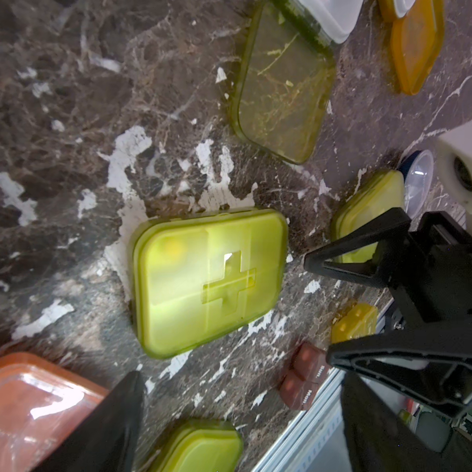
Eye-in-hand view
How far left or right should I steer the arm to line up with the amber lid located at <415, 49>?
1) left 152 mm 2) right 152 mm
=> 2) right 152 mm
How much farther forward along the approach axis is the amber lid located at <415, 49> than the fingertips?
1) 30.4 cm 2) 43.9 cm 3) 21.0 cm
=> 3) 21.0 cm
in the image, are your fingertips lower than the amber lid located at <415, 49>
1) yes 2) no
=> 1) yes
